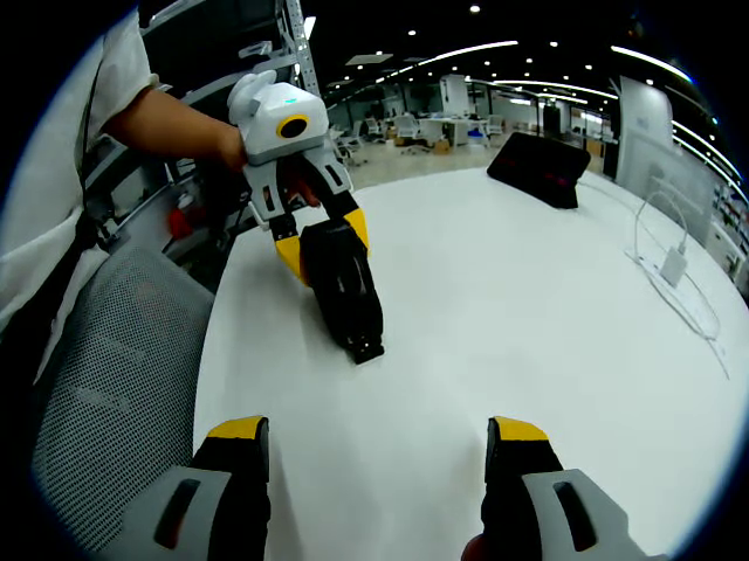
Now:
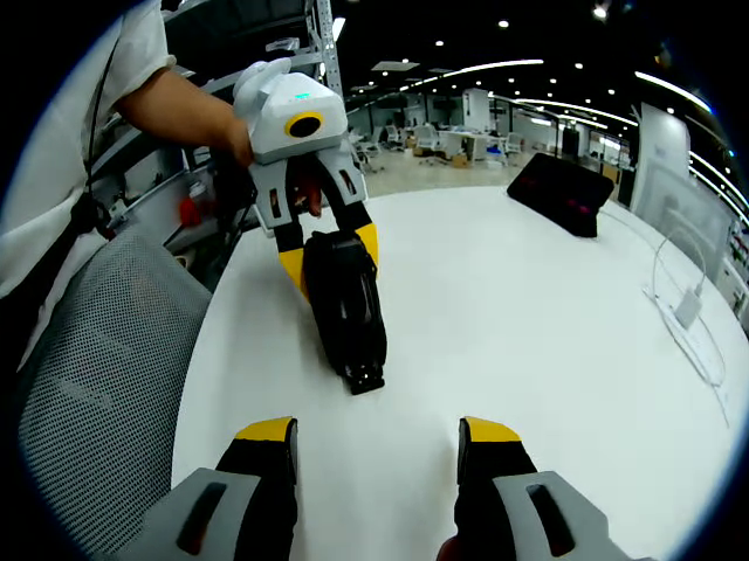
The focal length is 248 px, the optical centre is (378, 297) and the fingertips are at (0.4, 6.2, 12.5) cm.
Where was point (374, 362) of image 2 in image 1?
[372, 332]
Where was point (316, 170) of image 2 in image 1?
[304, 167]
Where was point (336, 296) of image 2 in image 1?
[333, 272]
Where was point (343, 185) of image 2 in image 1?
[330, 178]
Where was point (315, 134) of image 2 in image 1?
[302, 135]
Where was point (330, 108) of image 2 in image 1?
[314, 110]
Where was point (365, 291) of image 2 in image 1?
[359, 269]
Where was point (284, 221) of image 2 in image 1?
[278, 213]
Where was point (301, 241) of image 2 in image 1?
[295, 230]
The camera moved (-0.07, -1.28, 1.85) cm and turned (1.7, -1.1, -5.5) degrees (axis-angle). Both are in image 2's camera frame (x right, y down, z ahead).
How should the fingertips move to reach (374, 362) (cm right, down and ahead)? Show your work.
In image 1: (372, 332)
Lens distortion: small
With the camera's turn undone = (372, 332) rotated by (-1.7, 1.1, 5.5) degrees = (373, 339)
Disparity in y = 339 - 362 = -23 px
Pixels from centre = 339 - 297 = 42 px
Depth = (focal length * move down - pixels from centre * move ahead) / disparity = (248 * (-1.28) - 42 * 1.85) / (-23) = (-317.44 - 77.7) / (-23) = -395.14 / (-23) = 17.2 cm
Right of the camera = (x - centre x) * depth / focal length = (374 - 378) * 17.2 / 248 = -0.3 cm
Down from the camera = (y - centre y) * depth / focal length = (362 - 297) * 17.2 / 248 = 4.5 cm
Offset = (right, down, depth) - fingertips = (-0.3, 4.5, 17.2) - (0.4, 6.2, 12.5) = (-0.7, -1.7, 4.7) cm
Between the fingers? no
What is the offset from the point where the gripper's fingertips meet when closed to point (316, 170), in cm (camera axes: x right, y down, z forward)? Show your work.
In image 1: (304, 167)
Lens distortion: too large to triangulate
Estimated depth ~ 19.4 cm
Right of the camera ~ -5.4 cm
Down from the camera ~ -11.3 cm
Offset = (right, down, depth) - fingertips = (-5.4, -11.3, 19.4) - (0.4, 6.2, 12.5) = (-5.8, -17.5, 6.9) cm
Between the fingers? no
